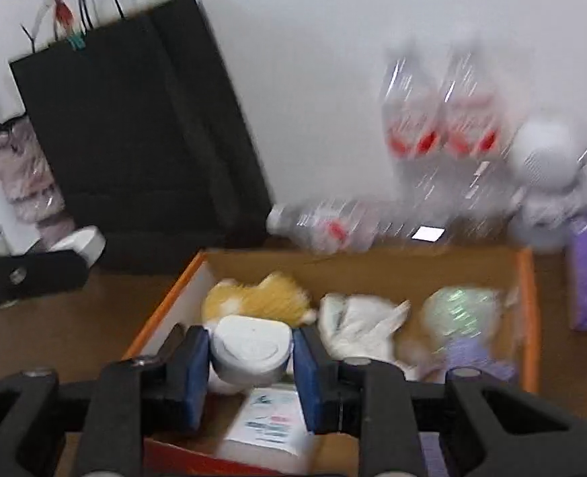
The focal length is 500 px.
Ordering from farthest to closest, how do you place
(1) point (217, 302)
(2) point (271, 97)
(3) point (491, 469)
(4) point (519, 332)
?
1. (2) point (271, 97)
2. (1) point (217, 302)
3. (4) point (519, 332)
4. (3) point (491, 469)

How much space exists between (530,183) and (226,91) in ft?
1.163

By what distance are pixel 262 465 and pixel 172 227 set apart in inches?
13.25

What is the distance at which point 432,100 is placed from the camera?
18.68 inches

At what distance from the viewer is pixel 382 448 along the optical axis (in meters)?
0.068

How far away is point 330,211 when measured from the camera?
549 millimetres

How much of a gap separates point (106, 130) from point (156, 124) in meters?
0.077

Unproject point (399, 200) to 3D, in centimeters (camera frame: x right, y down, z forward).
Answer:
(12.0, -4.2, 55.7)

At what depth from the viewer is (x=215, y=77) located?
54.8 cm

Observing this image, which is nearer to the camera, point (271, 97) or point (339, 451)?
point (339, 451)

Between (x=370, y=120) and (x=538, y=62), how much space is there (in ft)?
0.668

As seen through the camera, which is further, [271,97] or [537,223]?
[271,97]

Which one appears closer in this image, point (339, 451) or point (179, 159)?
point (339, 451)

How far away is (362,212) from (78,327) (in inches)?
14.93

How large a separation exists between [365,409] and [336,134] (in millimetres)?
524

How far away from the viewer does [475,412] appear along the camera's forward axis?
76 millimetres

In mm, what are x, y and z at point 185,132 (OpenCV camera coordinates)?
(-110, -109, 496)

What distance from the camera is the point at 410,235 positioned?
1.608ft

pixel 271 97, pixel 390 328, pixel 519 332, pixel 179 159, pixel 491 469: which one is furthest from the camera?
pixel 271 97

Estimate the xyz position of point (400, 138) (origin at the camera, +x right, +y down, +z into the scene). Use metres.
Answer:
(0.110, -0.101, 0.496)

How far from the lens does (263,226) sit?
0.646 m

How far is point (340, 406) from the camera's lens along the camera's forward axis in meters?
0.098

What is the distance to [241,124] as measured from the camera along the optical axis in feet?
1.966
